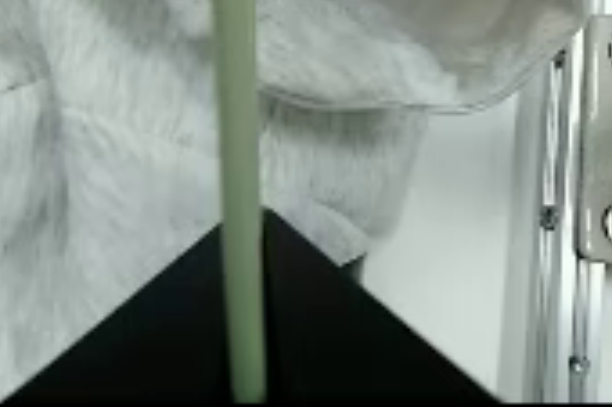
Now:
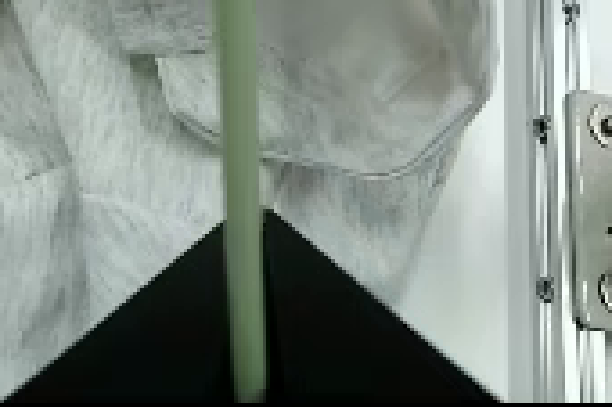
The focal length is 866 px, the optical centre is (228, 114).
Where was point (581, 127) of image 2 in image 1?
[600, 53]
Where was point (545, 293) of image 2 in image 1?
[548, 221]
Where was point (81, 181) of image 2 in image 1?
[61, 96]
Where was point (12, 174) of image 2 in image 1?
out of view
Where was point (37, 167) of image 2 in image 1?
[19, 79]
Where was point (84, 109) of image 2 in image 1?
[68, 20]
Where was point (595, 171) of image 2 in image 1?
out of view
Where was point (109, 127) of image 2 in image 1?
[94, 40]
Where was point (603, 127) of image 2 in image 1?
out of view
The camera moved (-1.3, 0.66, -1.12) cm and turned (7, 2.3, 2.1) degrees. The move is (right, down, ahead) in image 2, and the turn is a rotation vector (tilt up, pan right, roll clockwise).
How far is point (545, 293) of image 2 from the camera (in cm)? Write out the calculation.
Match in image 1: (548, 221)
Lens distortion: small
With the camera's turn undone = (548, 221) rotated by (-7, -2.3, -2.1) degrees = (521, 317)
Parallax in x = 521 − 545 = -24 px
Pixels from centre = 521 − 228 = 293 px
Depth = (focal length × move right − pixels from centre × move ahead) ÷ parallax = (866 × (-1.3) − 293 × (-1.12)) ÷ (-24) = (-1125.8 − (-328.16)) ÷ (-24) = -797.64 ÷ (-24) = 33.2 cm
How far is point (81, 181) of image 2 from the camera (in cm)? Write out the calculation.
Match in image 1: (61, 96)
Lens distortion: small
With the camera's turn undone = (61, 96) rotated by (-7, -2.3, -2.1) degrees = (25, 209)
Parallax in x = 25 − 81 = -56 px
Pixels from centre = 25 − 228 = -203 px
Depth = (focal length × move right − pixels from centre × move ahead) ÷ parallax = (866 × (-1.3) − (-203) × (-1.12)) ÷ (-56) = (-1125.8 − 227.36) ÷ (-56) = -1353.16 ÷ (-56) = 24.2 cm
